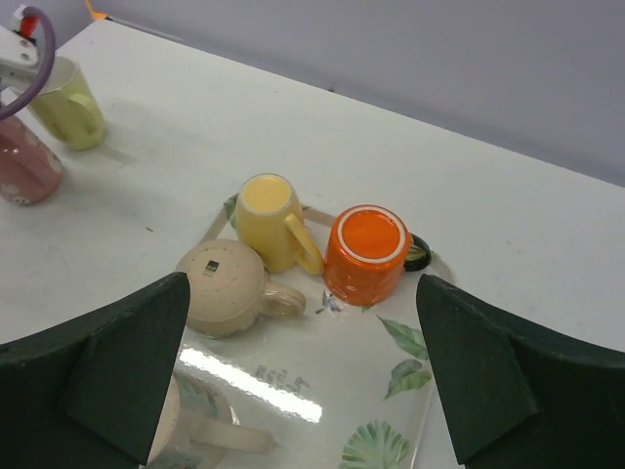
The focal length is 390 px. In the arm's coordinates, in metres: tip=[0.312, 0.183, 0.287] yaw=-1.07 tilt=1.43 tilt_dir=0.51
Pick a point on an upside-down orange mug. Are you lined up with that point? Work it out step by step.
Upside-down orange mug: at (366, 251)
Spot straight below the gripper: (307, 401)
Gap right in the image ≈ 0.058 m
Gap up in the image ≈ 0.128 m
Image right, in the arm's axes = (cos(yaw), sin(yaw)) = (cos(-1.07), sin(-1.07)) = (0.480, -0.877)
Image up, in the arm's axes = (-sin(yaw), cos(yaw)) = (0.877, 0.480)
Move = gap right × image right + gap up × image up = 0.058 × (0.480, -0.877) + 0.128 × (0.877, 0.480) = (0.140, 0.011) m
New position = tip + move = (0.312, 0.183) + (0.140, 0.011) = (0.452, 0.194) m
Length of the move = √(0.140² + 0.011²) = 0.140 m
Lined up (within 0.02 m)? 0.140 ≥ 0.02, so no
